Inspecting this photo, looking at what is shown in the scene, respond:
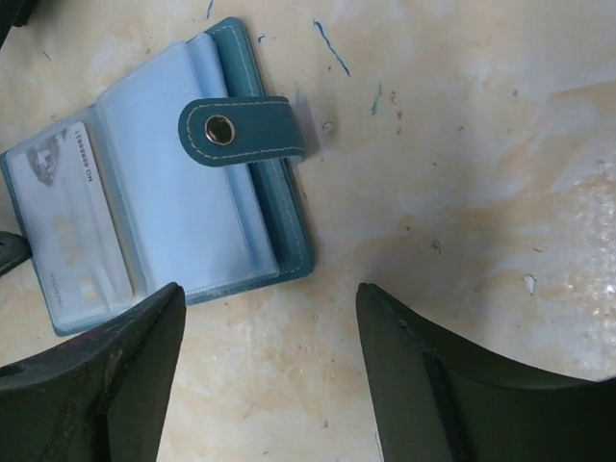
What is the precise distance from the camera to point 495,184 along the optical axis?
0.135 m

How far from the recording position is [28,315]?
0.755ft

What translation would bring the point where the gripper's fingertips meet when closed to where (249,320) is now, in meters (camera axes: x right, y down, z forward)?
(-0.012, 0.017, 0.026)

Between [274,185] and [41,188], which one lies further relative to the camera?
[41,188]

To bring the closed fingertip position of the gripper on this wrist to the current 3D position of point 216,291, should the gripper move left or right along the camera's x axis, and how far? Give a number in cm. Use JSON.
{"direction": "left", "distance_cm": 2.5}

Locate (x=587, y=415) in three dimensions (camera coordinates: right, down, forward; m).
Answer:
(0.030, 0.020, 0.046)

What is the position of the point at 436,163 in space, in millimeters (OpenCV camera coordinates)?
(43, -23, 141)

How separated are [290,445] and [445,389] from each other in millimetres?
119

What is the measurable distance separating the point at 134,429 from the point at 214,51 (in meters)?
0.131

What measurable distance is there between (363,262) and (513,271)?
4.9 cm

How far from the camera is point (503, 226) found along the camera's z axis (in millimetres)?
136

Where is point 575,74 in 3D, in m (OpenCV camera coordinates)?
(0.077, -0.045, 0.125)

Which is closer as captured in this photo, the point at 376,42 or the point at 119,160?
the point at 376,42

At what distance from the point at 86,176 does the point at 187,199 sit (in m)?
0.062

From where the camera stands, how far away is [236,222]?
0.158m

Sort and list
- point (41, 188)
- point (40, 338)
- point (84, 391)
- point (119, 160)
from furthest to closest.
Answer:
point (40, 338) → point (41, 188) → point (119, 160) → point (84, 391)

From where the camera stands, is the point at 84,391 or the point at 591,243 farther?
the point at 591,243

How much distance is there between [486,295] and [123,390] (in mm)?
112

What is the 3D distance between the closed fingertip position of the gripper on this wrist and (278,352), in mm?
36

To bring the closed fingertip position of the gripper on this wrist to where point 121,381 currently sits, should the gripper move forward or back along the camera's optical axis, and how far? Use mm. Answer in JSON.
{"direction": "back", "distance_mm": 62}

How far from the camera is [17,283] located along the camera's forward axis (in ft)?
0.758

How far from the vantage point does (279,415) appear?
17.4cm

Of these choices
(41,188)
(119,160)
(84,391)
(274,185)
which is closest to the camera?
(84,391)

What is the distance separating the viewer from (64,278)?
198mm

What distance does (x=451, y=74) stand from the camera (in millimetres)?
136

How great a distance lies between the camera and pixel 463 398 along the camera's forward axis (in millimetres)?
68

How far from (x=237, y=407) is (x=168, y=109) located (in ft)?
0.428
